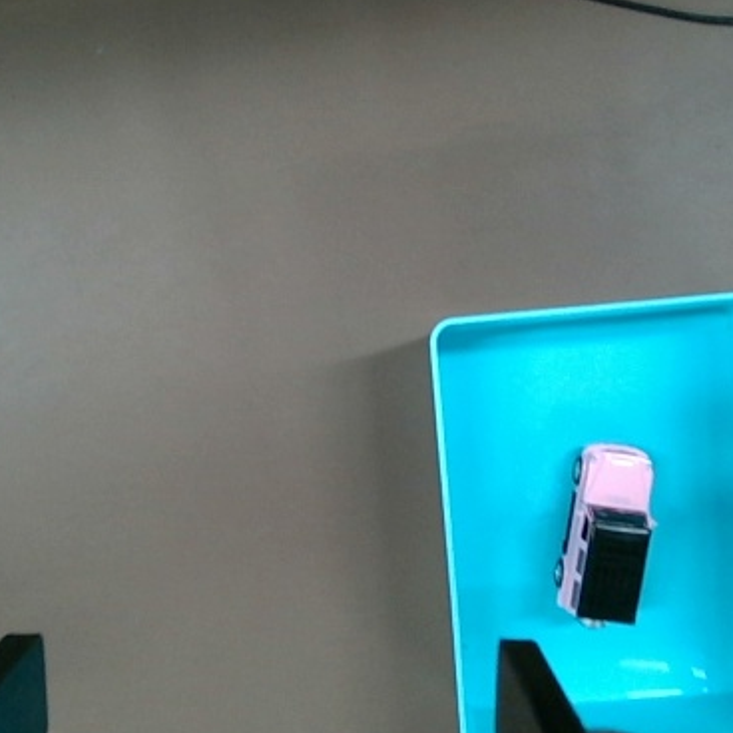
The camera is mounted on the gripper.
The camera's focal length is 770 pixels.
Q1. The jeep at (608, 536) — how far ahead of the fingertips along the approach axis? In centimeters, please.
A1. 36.1 cm

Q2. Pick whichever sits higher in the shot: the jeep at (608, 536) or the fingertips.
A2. The jeep at (608, 536)

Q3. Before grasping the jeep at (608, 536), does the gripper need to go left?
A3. No

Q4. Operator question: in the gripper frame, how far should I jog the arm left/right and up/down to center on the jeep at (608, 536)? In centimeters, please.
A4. Right by 20.8 cm, down by 9.5 cm

